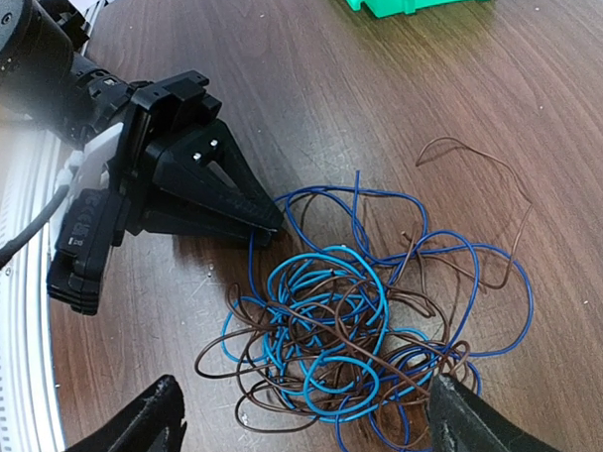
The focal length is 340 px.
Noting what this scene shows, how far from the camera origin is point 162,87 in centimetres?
15.4

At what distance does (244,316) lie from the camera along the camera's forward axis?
20.5cm

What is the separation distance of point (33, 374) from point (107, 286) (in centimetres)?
13.5

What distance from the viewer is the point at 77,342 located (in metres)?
0.228

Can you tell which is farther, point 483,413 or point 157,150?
point 157,150

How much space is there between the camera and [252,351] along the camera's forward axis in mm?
191

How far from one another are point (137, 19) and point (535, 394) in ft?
2.078

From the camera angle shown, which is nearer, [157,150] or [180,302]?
[157,150]

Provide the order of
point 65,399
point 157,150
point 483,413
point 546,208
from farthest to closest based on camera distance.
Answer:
point 65,399
point 546,208
point 157,150
point 483,413

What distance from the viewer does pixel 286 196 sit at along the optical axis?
0.749 feet

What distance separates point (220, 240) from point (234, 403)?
0.360 feet

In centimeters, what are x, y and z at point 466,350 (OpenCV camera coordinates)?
(9.2, 7.0, 16.4)

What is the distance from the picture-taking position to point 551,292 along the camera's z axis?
0.161m

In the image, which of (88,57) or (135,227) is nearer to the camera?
(135,227)

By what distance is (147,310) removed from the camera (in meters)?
0.223

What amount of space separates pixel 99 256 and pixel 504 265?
21.0 cm

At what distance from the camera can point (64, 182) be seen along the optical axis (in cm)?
12.1

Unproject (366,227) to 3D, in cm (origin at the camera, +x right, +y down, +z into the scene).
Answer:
(4.0, 0.1, 20.7)

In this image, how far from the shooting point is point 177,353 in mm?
206

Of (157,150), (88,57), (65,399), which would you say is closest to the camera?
(157,150)

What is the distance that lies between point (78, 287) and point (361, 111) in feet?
0.707

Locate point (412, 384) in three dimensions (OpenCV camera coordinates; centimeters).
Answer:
(5.8, 8.3, 15.6)

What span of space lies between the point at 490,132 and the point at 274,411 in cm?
23.4
